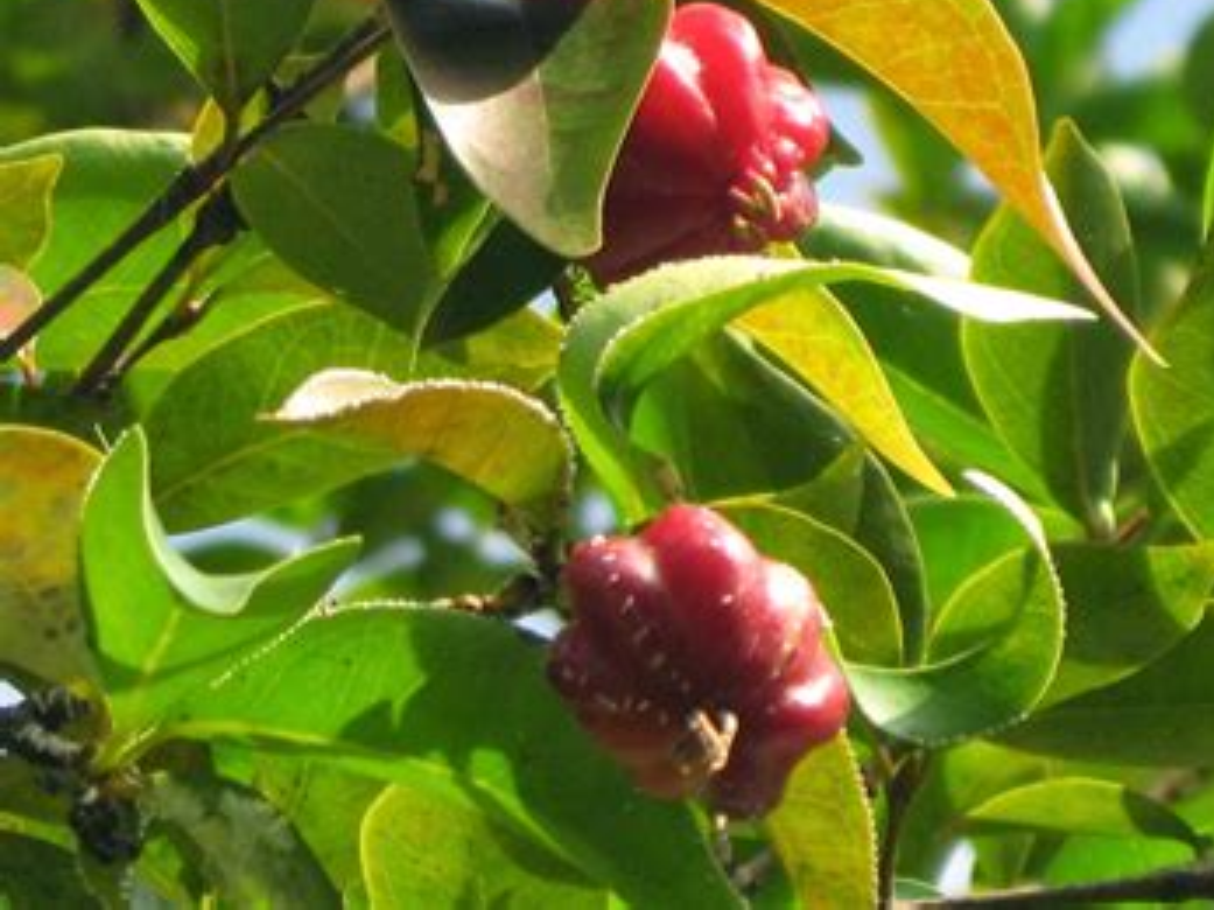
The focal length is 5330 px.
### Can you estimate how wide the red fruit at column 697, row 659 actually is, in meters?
0.024 m.

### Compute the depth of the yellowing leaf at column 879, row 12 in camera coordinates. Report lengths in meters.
0.465 m.

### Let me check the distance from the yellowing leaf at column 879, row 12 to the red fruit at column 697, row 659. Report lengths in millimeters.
64 mm.

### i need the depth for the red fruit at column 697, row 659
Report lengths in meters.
0.435 m.

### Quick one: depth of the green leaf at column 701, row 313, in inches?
17.3 in.

